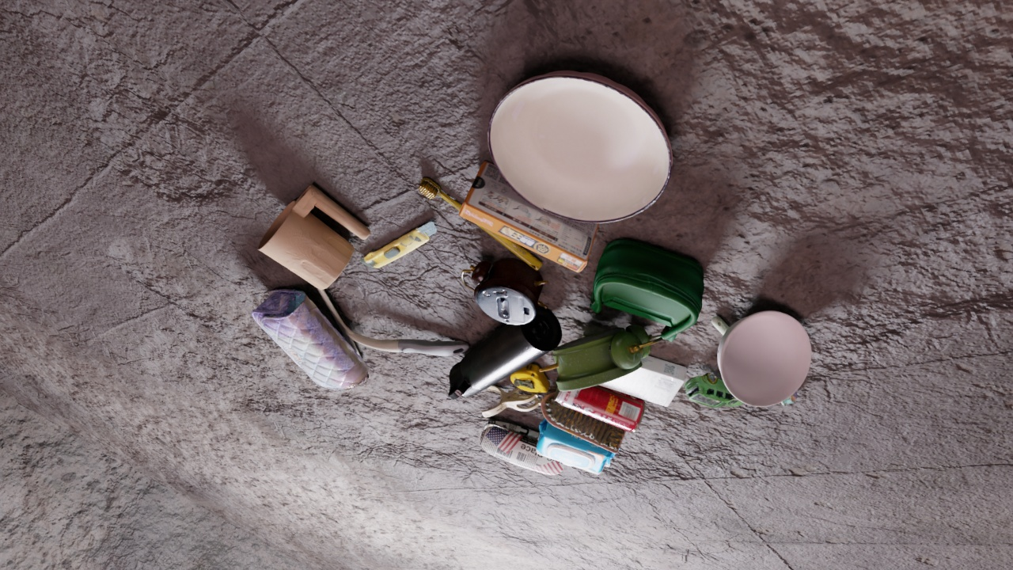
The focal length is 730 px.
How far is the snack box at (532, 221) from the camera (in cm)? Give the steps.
Edge pixels: (471, 187), (591, 246)
Real size parallel to the image plane ≈ 15.3 cm
Apparent size = √((591 − 471)² + (246 − 187)²) = 134 px
Distance from the camera = focal length × real size ÷ apparent size = 730 × 15.3 ÷ 134 = 83.4 cm
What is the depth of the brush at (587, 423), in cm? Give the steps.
Edge pixels: (541, 401), (620, 445)
Real size parallel to the image plane ≈ 14.8 cm
Apparent size = √((620 − 541)² + (445 − 401)²) = 90 px
Distance from the camera = focal length × real size ÷ apparent size = 730 × 14.8 ÷ 90 = 120.0 cm
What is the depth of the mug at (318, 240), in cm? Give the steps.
Edge pixels: (339, 204), (290, 271)
Real size parallel to the image plane ≈ 11.4 cm
Apparent size = √((339 − 290)² + (271 − 204)²) = 83 px
Distance from the camera = focal length × real size ÷ apparent size = 730 × 11.4 ÷ 83 = 100.3 cm
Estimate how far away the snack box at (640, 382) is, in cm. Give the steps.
Edge pixels: (599, 383), (668, 406)
Real size parallel to the image plane ≈ 10.5 cm
Apparent size = √((668 − 599)² + (406 − 383)²) = 73 px
Distance from the camera = focal length × real size ÷ apparent size = 730 × 10.5 ÷ 73 = 105.0 cm
